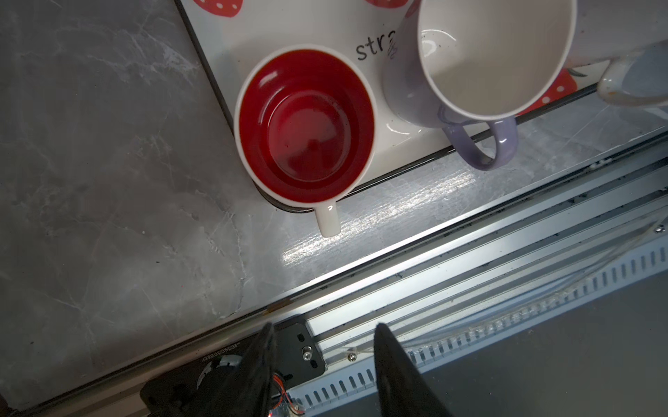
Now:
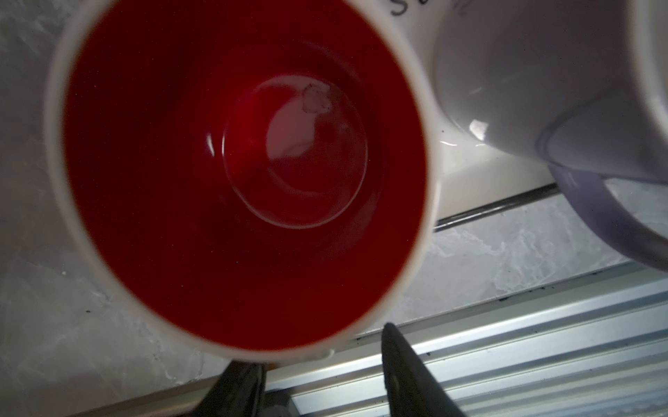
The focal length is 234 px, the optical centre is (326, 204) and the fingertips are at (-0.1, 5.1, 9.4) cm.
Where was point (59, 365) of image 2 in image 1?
[127, 312]
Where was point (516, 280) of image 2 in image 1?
[447, 213]
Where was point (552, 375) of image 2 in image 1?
[482, 281]
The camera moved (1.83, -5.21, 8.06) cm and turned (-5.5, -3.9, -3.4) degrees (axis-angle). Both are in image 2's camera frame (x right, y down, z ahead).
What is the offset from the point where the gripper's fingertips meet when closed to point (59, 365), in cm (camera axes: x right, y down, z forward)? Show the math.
Match in image 1: (127, 312)
Lens distortion: small
Corrected for the turn = (127, 312) rotated by (5.5, 3.9, 3.4) degrees = (154, 271)
Shift in x = 154 − 59 = 95 px
Pixels from centre = 154 − 326 = -172 px
Depth = (focal length × move right − pixels from centre × move ahead) / shift = (234 × 1.83 − (-172) × 8.06) / 95 = (428.22 − (-1386.32)) / 95 = 1814.54 / 95 = 19.1 cm
Right of the camera ≈ -21.8 cm
Down from the camera ≈ 12.3 cm
From the fingertips = (right, down, depth) − fingertips = (-21.8, 12.3, 19.1) − (-0.1, 5.1, 9.4) = (-21.7, 7.2, 9.7) cm
Between the fingers? no
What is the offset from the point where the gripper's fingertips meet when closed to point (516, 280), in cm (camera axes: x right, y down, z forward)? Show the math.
Match in image 1: (447, 213)
Lens distortion: small
Corrected for the turn = (447, 213) rotated by (5.5, 3.9, 3.4) degrees = (468, 198)
Shift in y = 198 − 280 = -82 px
Pixels from centre = 198 − 204 = -6 px
Depth = (focal length × move down − pixels from centre × move ahead) / shift = (234 × (-5.21) − (-6) × 8.06) / (-82) = (-1219.14 − (-48.36)) / (-82) = -1170.78 / (-82) = 14.3 cm
Right of the camera ≈ 11.7 cm
Down from the camera ≈ 4.4 cm
From the fingertips = (right, down, depth) − fingertips = (11.7, 4.4, 14.3) − (-0.1, 5.1, 9.4) = (11.8, -0.7, 4.9) cm
Between the fingers? no
